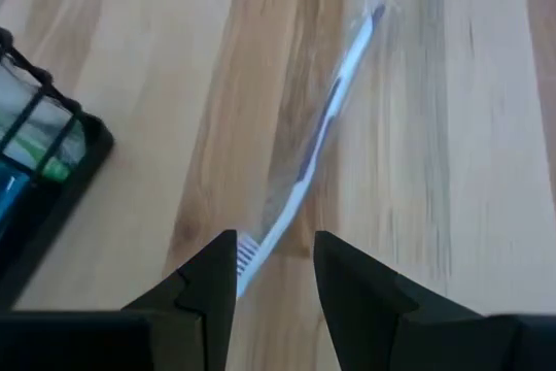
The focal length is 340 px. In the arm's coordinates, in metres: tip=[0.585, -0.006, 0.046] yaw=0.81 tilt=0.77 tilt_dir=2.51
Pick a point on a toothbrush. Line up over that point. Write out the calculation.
Toothbrush: pixel (254, 253)
Spot straight below the gripper: (280, 269)
Gap right in the image: about -0.012 m
Gap up in the image: about 0.007 m
Image right, in the arm's axes = (cos(yaw), sin(yaw)) = (cos(0.81), sin(0.81)) = (0.689, 0.724)
Image up, in the arm's axes = (-sin(yaw), cos(yaw)) = (-0.724, 0.689)
Move = gap right * image right + gap up * image up = -0.012 * (0.689, 0.724) + 0.007 * (-0.724, 0.689) = (-0.013, -0.004) m
New position = tip + move = (0.585, -0.006) + (-0.013, -0.004) = (0.572, -0.010) m
Length of the move = sqrt((-0.013)^2 + (-0.004)^2) = 0.014 m
Already lined up (within 0.02 m)? 0.014 < 0.02, so yes
